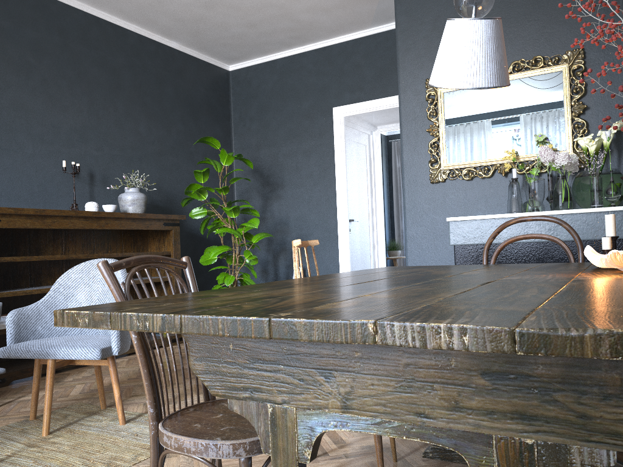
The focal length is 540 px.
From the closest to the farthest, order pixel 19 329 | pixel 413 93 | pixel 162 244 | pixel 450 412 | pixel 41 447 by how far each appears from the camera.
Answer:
pixel 450 412, pixel 41 447, pixel 19 329, pixel 413 93, pixel 162 244

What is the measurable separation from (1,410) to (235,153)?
3990 millimetres

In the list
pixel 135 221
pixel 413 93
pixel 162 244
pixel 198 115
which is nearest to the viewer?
pixel 413 93

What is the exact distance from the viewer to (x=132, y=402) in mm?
3014

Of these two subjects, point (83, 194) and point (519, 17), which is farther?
point (83, 194)

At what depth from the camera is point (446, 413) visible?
80cm

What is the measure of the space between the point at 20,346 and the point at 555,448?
2.54 metres

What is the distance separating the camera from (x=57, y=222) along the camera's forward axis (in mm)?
3885

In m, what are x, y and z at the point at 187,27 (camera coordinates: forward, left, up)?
(5.20, 1.19, 2.07)

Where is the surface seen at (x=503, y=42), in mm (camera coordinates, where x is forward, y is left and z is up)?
(757, -269, 280)

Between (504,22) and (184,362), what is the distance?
3348 millimetres

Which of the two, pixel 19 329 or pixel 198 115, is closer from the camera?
pixel 19 329

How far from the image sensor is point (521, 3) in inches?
144

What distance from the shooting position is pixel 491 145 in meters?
3.74

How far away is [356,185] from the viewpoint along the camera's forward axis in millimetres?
6001

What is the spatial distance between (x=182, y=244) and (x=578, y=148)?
3.75 metres

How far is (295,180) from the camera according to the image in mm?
5912

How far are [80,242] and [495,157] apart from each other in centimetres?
333

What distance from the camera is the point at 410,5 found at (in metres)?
4.04

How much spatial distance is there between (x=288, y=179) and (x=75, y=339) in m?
3.62

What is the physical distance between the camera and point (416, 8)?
4.02 meters

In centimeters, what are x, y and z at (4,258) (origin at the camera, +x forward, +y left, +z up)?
(358, 204, -11)

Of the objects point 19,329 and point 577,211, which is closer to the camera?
point 19,329
